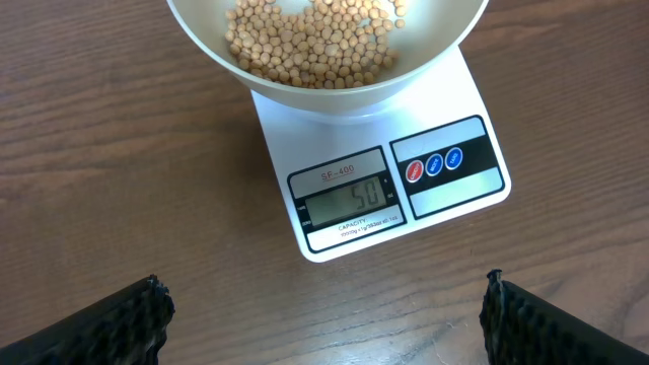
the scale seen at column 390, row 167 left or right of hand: Right.
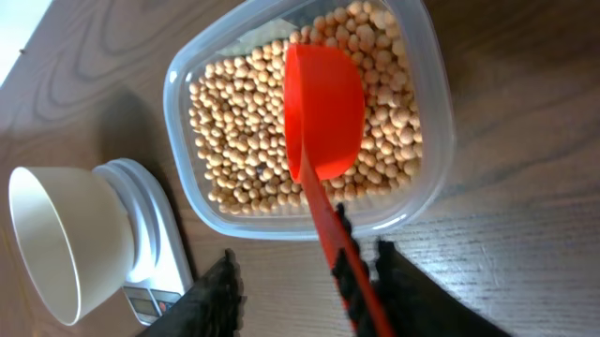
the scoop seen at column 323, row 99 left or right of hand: Right.
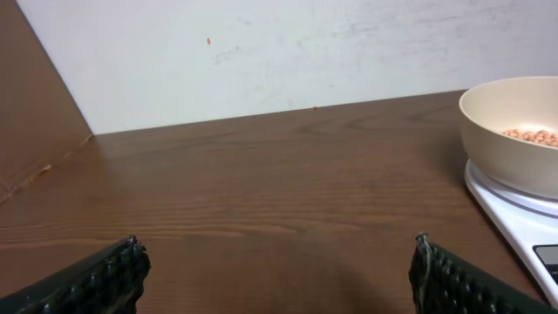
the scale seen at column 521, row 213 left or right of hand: Right.
